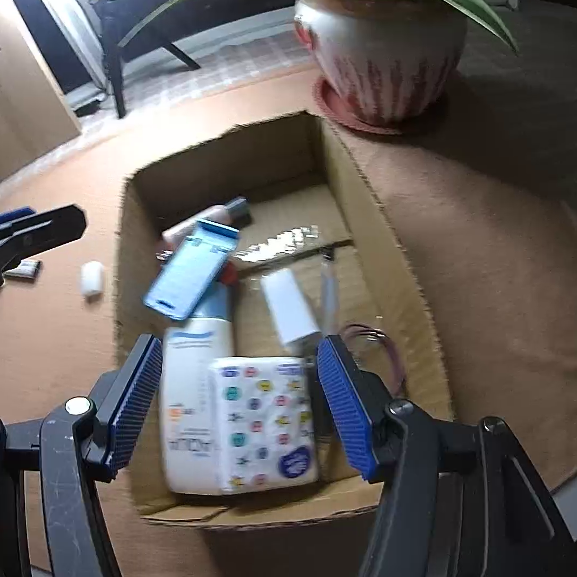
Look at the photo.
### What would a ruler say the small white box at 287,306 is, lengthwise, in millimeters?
55 millimeters

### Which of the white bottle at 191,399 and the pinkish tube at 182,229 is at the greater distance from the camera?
the pinkish tube

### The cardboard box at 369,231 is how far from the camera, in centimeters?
20.5 centimeters

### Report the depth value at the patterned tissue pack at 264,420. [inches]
6.3 inches

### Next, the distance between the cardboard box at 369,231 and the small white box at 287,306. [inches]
2.8 inches

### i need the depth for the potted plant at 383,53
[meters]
0.201 meters

